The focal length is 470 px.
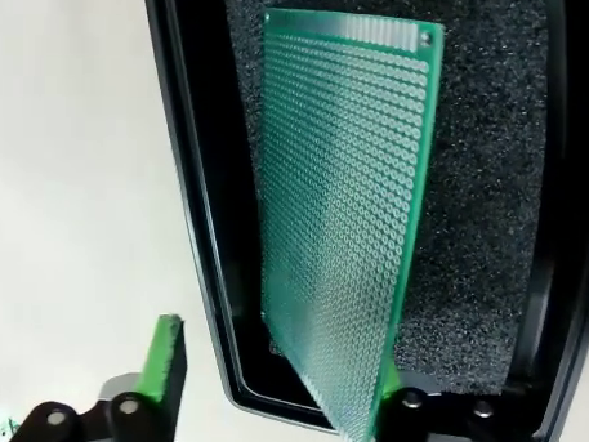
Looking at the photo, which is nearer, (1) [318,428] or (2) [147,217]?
(1) [318,428]

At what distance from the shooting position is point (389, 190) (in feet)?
0.334

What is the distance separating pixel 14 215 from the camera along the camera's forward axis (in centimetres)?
25.8

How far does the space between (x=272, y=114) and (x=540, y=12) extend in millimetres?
89

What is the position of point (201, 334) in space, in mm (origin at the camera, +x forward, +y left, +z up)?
(228, 47, -58)

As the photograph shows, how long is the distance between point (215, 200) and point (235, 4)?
0.219ft

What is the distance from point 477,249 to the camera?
0.143m

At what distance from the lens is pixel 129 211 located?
21.2 centimetres

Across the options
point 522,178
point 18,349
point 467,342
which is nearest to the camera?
point 522,178

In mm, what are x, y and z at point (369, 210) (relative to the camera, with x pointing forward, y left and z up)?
(108, -18, 2)

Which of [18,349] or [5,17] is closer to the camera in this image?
[5,17]

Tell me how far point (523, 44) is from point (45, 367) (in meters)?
0.383

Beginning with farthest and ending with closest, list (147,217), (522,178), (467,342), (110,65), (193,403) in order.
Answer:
(193,403)
(147,217)
(110,65)
(467,342)
(522,178)

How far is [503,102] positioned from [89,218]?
200mm

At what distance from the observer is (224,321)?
0.174m

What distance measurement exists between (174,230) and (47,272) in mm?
124

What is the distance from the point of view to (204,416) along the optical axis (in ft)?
0.856

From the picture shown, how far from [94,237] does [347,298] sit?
6.48 inches

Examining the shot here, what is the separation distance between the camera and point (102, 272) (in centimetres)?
24.1

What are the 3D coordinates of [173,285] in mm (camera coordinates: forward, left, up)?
(221, 59, -32)

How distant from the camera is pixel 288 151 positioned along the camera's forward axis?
0.142 m

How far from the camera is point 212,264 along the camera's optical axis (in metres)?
0.164

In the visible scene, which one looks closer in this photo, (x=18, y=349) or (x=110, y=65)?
(x=110, y=65)
